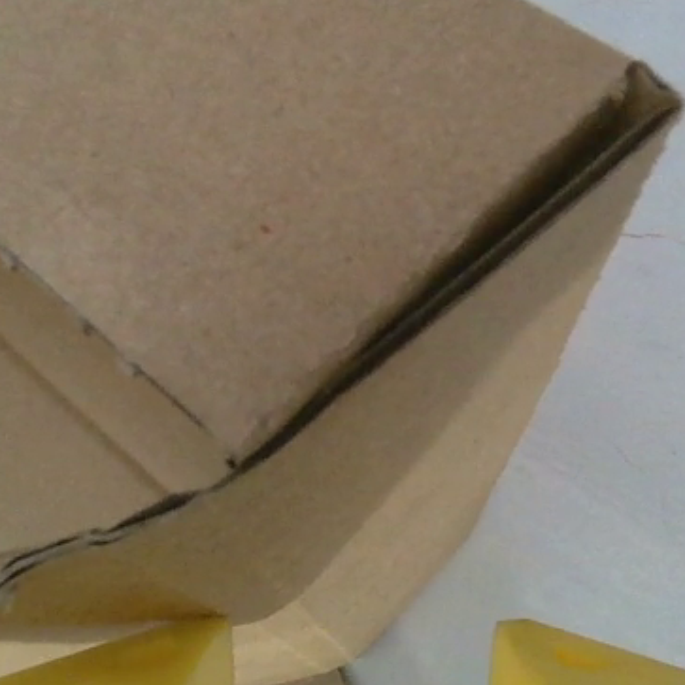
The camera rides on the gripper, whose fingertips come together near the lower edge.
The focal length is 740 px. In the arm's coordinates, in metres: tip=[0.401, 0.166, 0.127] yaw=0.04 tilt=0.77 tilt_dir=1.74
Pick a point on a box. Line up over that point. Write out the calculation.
Box: at (219, 217)
Spot straight below the gripper: (409, 629)
Error right in the image ~ -0.008 m
Error up in the image ~ 0.037 m
Image right, in the arm's axes = (cos(yaw), sin(yaw)) = (cos(0.04), sin(0.04)) = (0.999, 0.040)
Image up, in the arm's axes = (-sin(yaw), cos(yaw)) = (-0.040, 0.999)
Move = error right * image right + error up * image up = -0.008 * (0.999, 0.040) + 0.037 * (-0.040, 0.999) = (-0.009, 0.037) m
Target = tip + move = (0.401, 0.166) + (-0.009, 0.037) = (0.392, 0.203) m
Length of the move = sqrt((-0.009)**2 + 0.037**2) = 0.038 m
Lined up before the move (within 0.02 m)? 0.038 >= 0.02, so no
